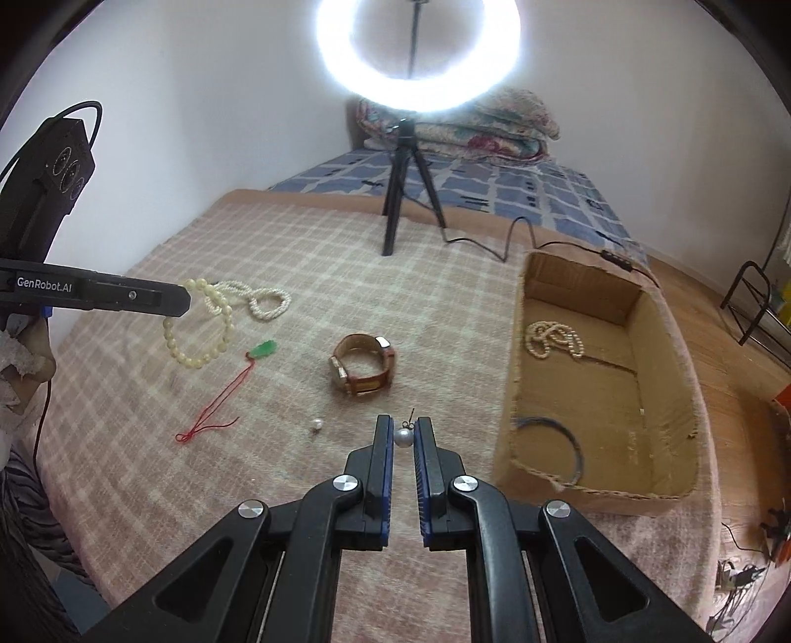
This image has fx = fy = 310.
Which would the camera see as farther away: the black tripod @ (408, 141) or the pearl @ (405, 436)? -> The black tripod
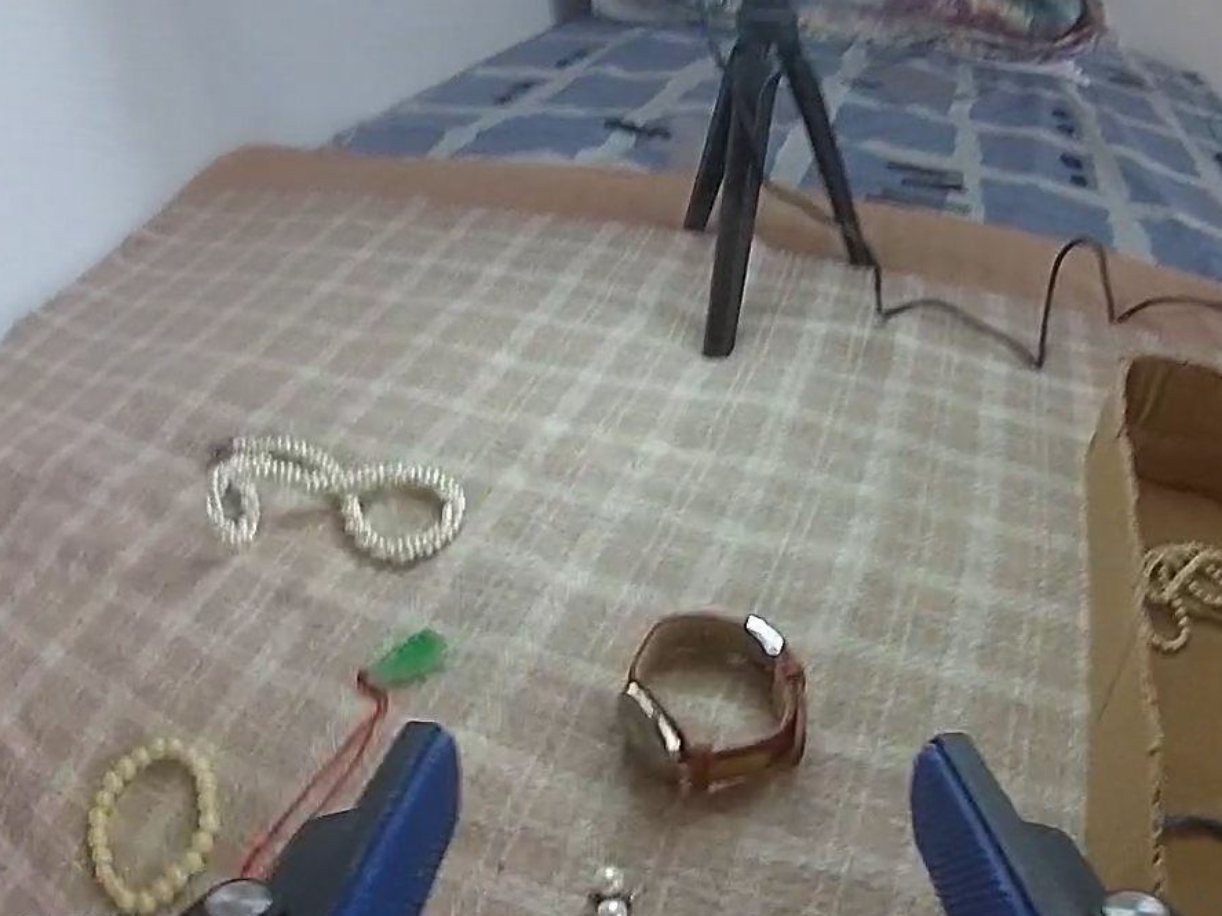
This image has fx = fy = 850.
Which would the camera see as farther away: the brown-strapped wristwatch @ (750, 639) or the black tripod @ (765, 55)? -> The black tripod
